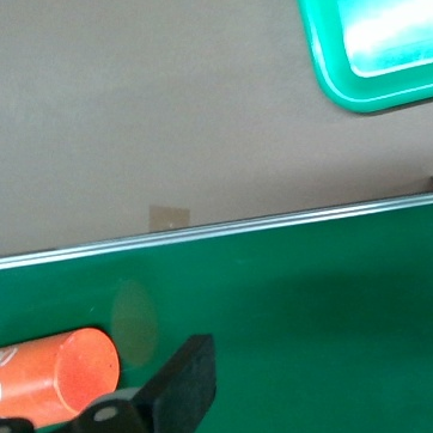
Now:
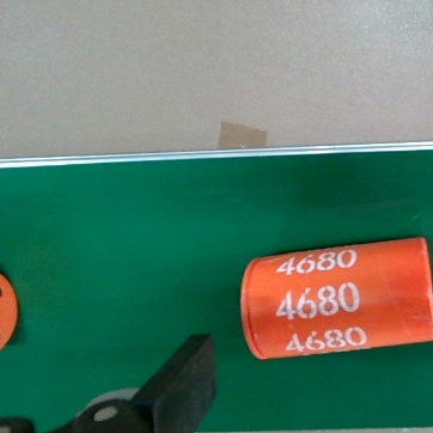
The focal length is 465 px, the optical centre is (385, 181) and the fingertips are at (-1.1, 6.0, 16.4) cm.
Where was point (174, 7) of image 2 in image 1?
[95, 113]
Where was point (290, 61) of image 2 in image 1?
[198, 148]
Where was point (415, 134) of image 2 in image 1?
[317, 198]
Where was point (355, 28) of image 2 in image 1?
[250, 113]
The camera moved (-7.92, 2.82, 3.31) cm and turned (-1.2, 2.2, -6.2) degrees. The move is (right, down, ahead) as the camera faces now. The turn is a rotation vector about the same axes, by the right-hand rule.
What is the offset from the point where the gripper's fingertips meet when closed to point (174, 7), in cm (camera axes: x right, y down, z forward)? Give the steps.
Same point in image 1: (95, 113)
Lens distortion: small
With the camera's turn undone = (95, 113) rotated by (1.2, -2.2, 6.2) degrees = (78, 68)
Shift in x = 78 - 174 = -96 px
Pixels from centre = 78 - 385 = -307 px
Depth = (focal length * move right - pixels from centre * move ahead) / shift = (465 * (-7.92) - (-307) * 3.31) / (-96) = (-3682.8 - (-1016.17)) / (-96) = -2666.63 / (-96) = 27.8 cm
Right of the camera ~ -12.8 cm
Down from the camera ~ -10.5 cm
Offset = (right, down, depth) - fingertips = (-12.8, -10.5, 27.8) - (-1.1, 6.0, 16.4) = (-11.7, -16.5, 11.4) cm
Would the fingertips close on that exact spot? no
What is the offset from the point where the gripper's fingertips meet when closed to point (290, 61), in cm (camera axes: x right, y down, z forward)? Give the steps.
Same point in image 1: (198, 148)
Lens distortion: small
With the camera's turn undone = (198, 148) rotated by (1.2, -2.2, 6.2) degrees = (182, 116)
Shift in x = 182 - 290 = -108 px
Pixels from centre = 182 - 385 = -203 px
Depth = (focal length * move right - pixels from centre * move ahead) / shift = (465 * (-7.92) - (-203) * 3.31) / (-108) = (-3682.8 - (-671.93)) / (-108) = -3010.87 / (-108) = 27.9 cm
Right of the camera = (x - centre x) * depth / focal length = (290 - 385) * 27.9 / 465 = -5.7 cm
Down from the camera = (y - centre y) * depth / focal length = (61 - 181) * 27.9 / 465 = -7.2 cm
Offset = (right, down, depth) - fingertips = (-5.7, -7.2, 27.9) - (-1.1, 6.0, 16.4) = (-4.6, -13.2, 11.5) cm
Would the fingertips close on that exact spot? no
